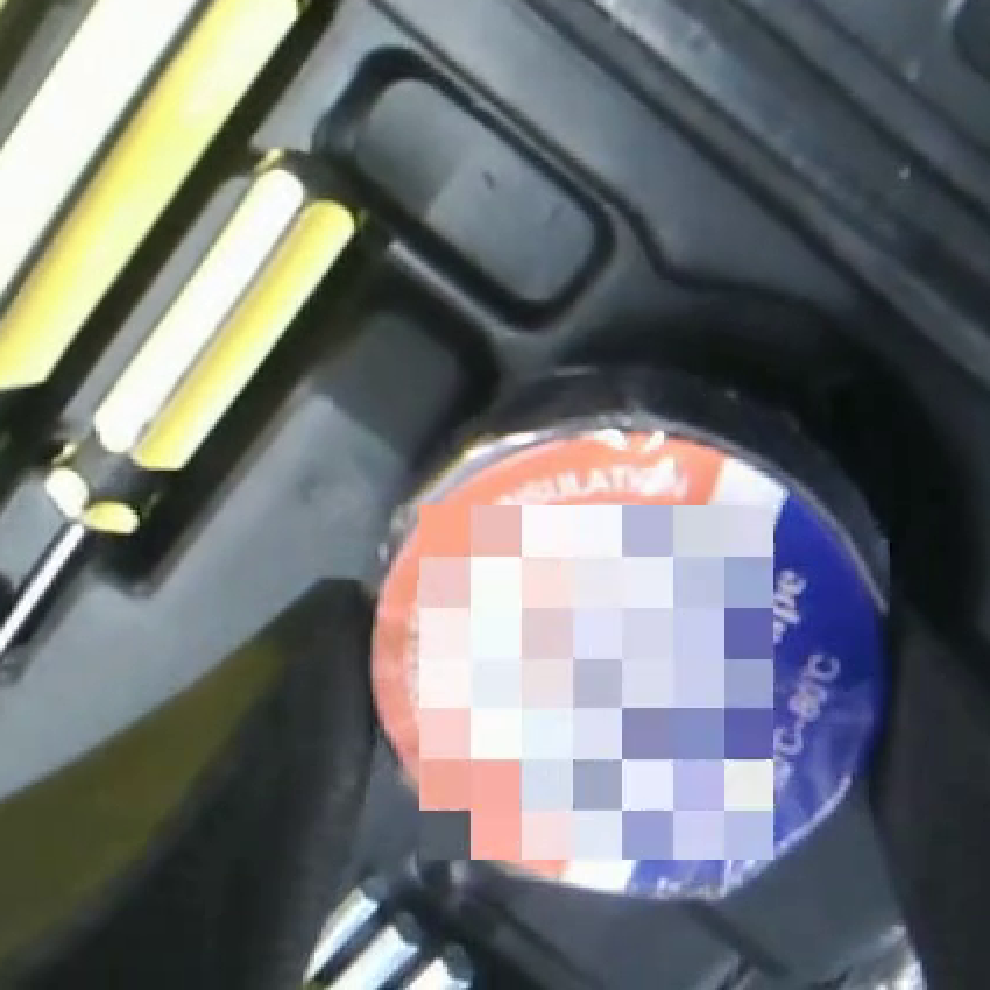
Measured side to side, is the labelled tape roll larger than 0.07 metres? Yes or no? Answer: no
